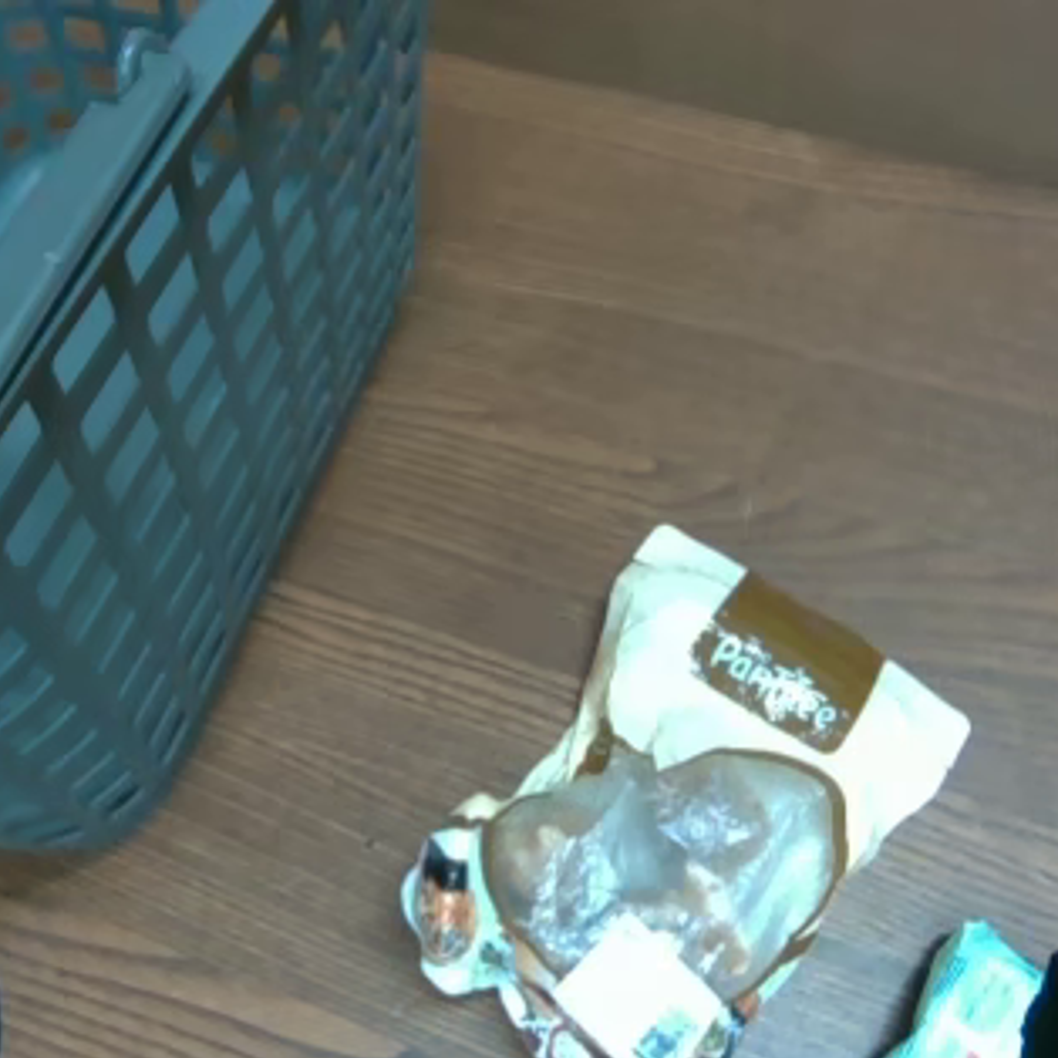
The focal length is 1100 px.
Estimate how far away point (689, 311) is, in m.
0.570
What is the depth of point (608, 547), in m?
0.502
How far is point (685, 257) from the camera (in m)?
0.589
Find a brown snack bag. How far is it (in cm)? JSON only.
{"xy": [618, 894], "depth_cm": 39.0}
